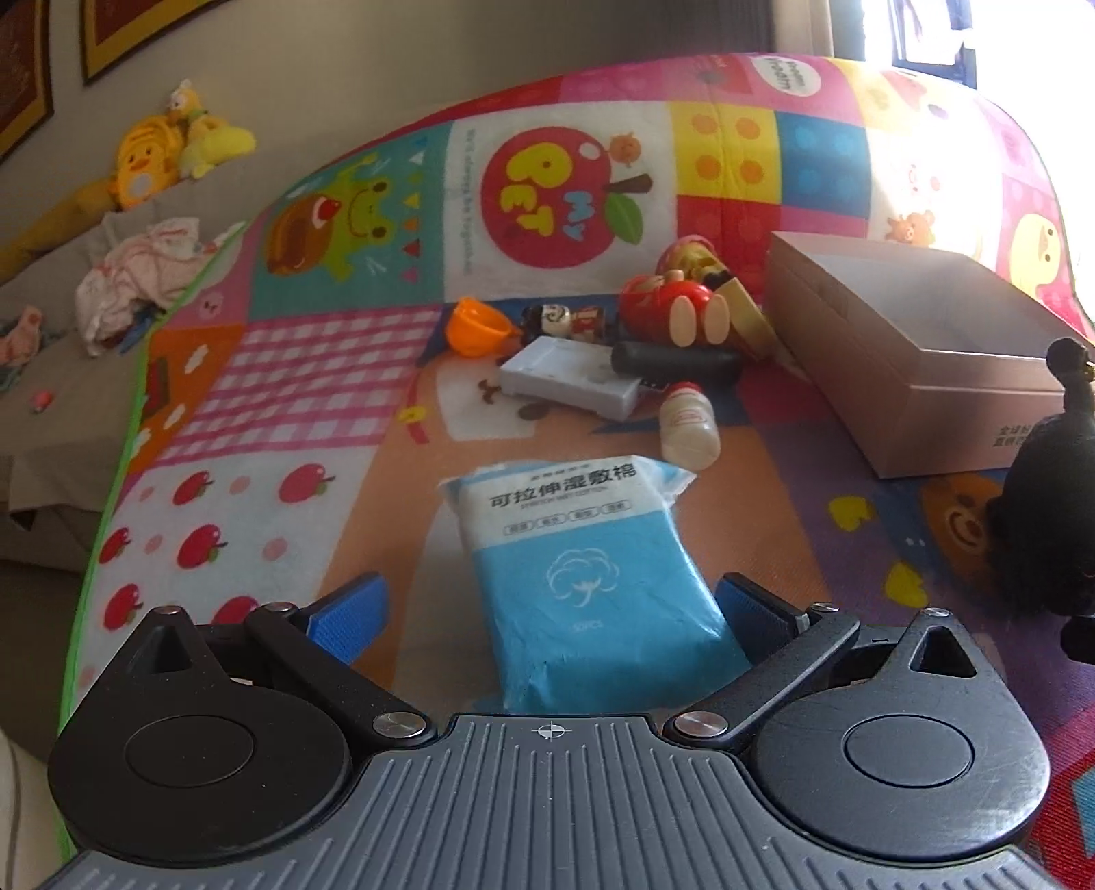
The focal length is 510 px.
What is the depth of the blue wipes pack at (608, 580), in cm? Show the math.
Real size ~ 5.3 cm
Endpoints: (485, 614), (692, 558)
Apparent size = sqrt((692 - 485)**2 + (614 - 558)**2) = 214 px
Distance = focal length * real size / apparent size = 510 * 5.3 / 214 = 12.6 cm
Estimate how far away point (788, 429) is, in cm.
24.7
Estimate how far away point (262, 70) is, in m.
0.878
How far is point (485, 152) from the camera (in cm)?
39.2
